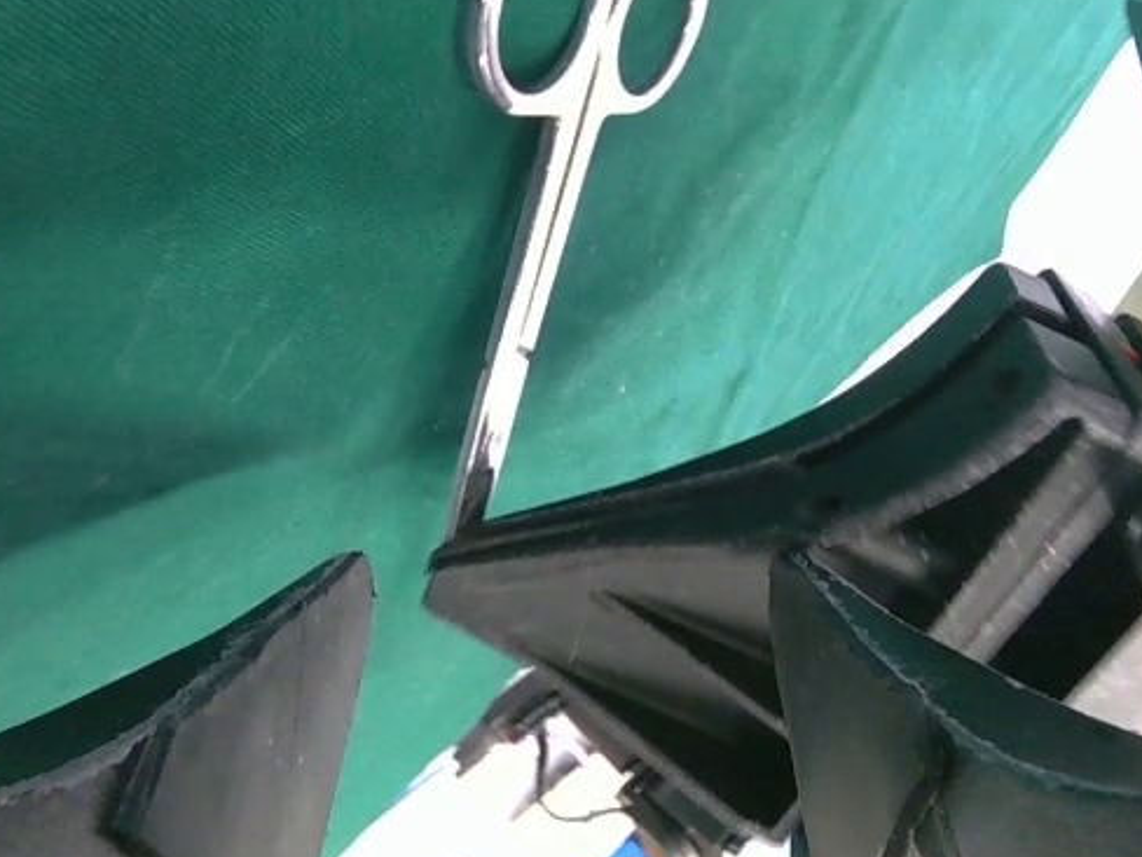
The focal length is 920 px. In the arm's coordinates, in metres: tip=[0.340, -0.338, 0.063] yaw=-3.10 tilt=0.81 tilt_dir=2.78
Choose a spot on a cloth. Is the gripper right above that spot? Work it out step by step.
Cloth: at (193, 181)
Going straight down, the gripper lands at: (391, 371)
Offset right in the image ≈ -0.012 m
Offset up in the image ≈ 0.063 m
Image right, in the arm's axes = (cos(yaw), sin(yaw)) = (cos(-3.10), sin(-3.10)) = (-0.999, -0.042)
Image up, in the arm's axes = (-sin(yaw), cos(yaw)) = (0.042, -0.999)
Move = offset right × image right + offset up × image up = -0.012 × (-0.999, -0.042) + 0.063 × (0.042, -0.999) = (0.015, -0.062) m
Target = tip + move = (0.340, -0.338) + (0.015, -0.062) = (0.355, -0.400) m
Length of the move = √(0.015² + (-0.062)²) = 0.064 m
Lined up (within 0.02 m)? 0.064 ≥ 0.02, so no
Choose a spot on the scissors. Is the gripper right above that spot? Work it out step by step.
Scissors: at (588, 92)
Going straight down, the gripper lands at: (391, 371)
Offset right in the image ≈ 0.046 m
Offset up in the image ≈ 0.037 m
Image right, in the arm's axes = (cos(yaw), sin(yaw)) = (cos(-3.10), sin(-3.10)) = (-0.999, -0.042)
Image up, in the arm's axes = (-sin(yaw), cos(yaw)) = (0.042, -0.999)
Move = offset right × image right + offset up × image up = 0.046 × (-0.999, -0.042) + 0.037 × (0.042, -0.999) = (-0.044, -0.039) m
Target = tip + move = (0.340, -0.338) + (-0.044, -0.039) = (0.296, -0.377) m
Length of the move = √((-0.044)² + (-0.039)²) = 0.059 m
Lined up (within 0.02 m)? 0.059 ≥ 0.02, so no
